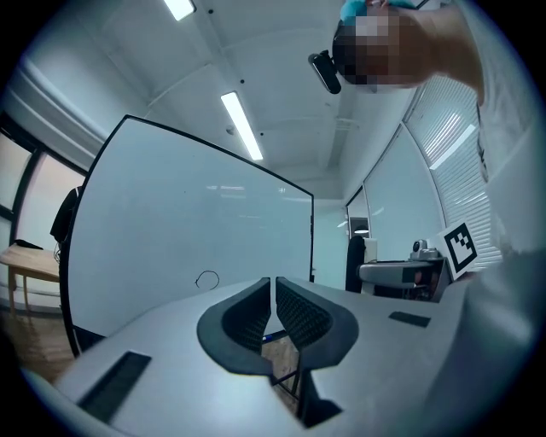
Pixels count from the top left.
What is the depth value of the surface at (304, 245)? (in cm) 78.9 centimeters
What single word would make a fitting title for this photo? Office
The board @ (171, 223) — depth? (in cm) 38.9 centimeters
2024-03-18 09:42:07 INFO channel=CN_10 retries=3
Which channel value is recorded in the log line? CN_10
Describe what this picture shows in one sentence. A fisheye view past a gripper's dark, empty jaws shows a bright room with a large whiteboard, ceiling lights, and a person with a blurred face leaning in at the upper right.
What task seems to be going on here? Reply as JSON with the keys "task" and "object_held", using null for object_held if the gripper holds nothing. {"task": "unclear; an empty gripper is pointed into a room while a person stands nearby", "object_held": null}
